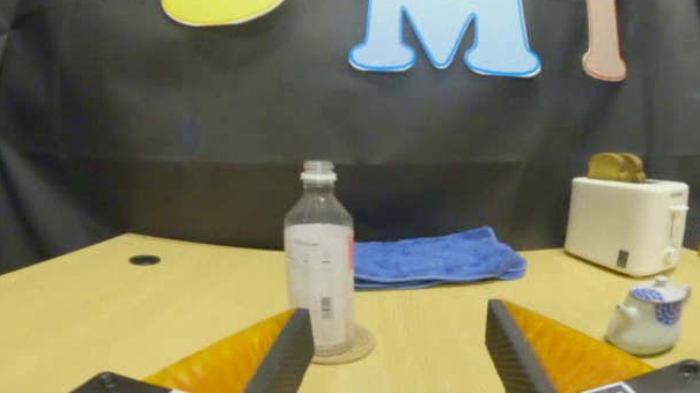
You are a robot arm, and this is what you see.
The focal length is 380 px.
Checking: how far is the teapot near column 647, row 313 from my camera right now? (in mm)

Somewhere near 248 millimetres.

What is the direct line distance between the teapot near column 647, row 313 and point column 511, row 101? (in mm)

531 millimetres or so.

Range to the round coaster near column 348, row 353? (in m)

I'd say 0.360 metres.

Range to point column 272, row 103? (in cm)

The depth is 66.1 centimetres.

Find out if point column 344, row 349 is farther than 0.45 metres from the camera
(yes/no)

no

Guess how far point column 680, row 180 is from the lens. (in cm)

That's 67.2 centimetres.

